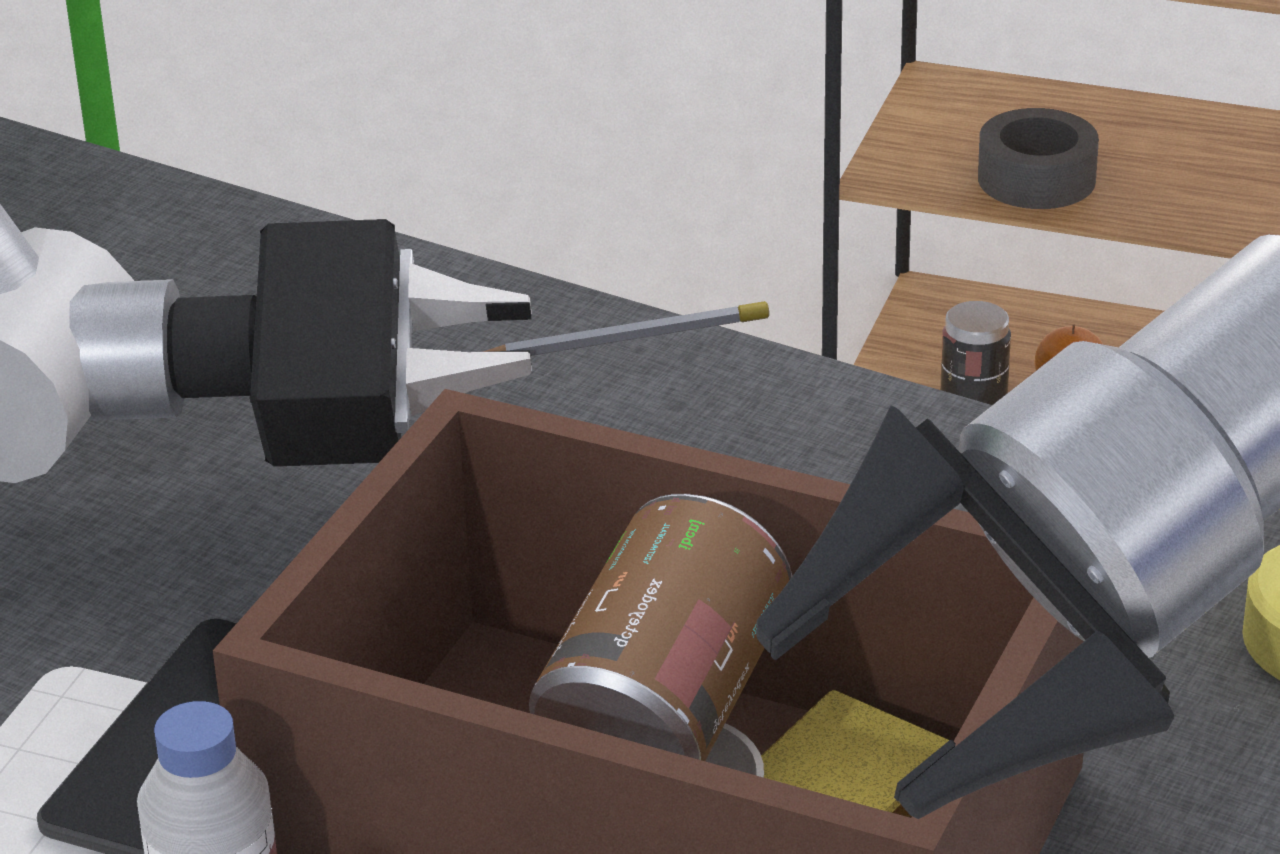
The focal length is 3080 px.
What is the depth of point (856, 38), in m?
3.83
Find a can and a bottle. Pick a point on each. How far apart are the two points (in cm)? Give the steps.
Can: pixel (667, 628), depth ≈ 121.6 cm
Bottle: pixel (203, 788), depth ≈ 118.1 cm
Gap across the image ≈ 18.8 cm
Depth gap = 121.6 - 118.1 = 3.5 cm
Straight-line distance = √(gap across the image² + depth gap²) = √(18.8² + 3.5²) = 19.1 cm
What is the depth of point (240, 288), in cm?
166.8
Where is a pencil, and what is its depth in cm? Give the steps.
Position in the image: (640, 329)
Edge pixels: (515, 350), (768, 309)
Size in pixels = √((768 - 515)² + (350 - 309)²) = 256 px
Physical size ≈ 11.9 cm
Depth = focal length · physical size / size in pixels = 3080 · 11.9 / 256 = 143.2 cm
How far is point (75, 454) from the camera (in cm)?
154.2
